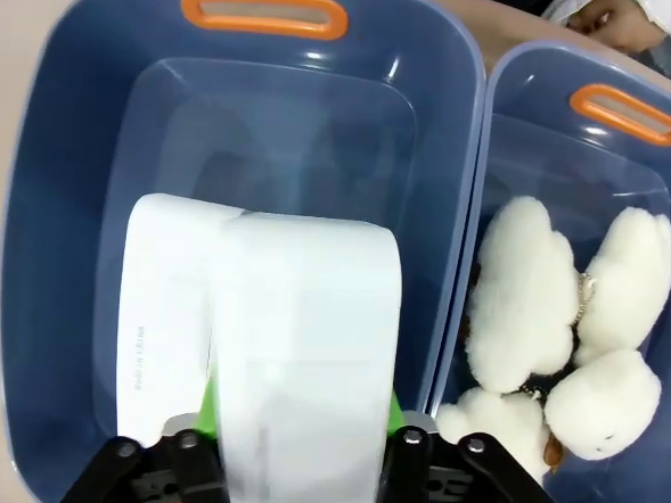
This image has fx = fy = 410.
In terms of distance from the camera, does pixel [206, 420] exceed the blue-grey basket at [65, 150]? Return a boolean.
false
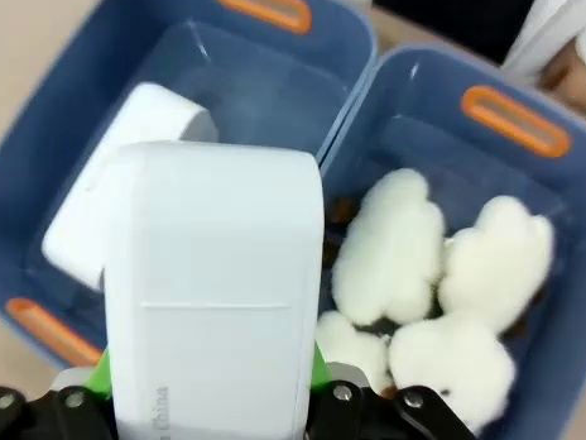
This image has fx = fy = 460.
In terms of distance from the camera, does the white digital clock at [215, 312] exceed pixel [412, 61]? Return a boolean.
false
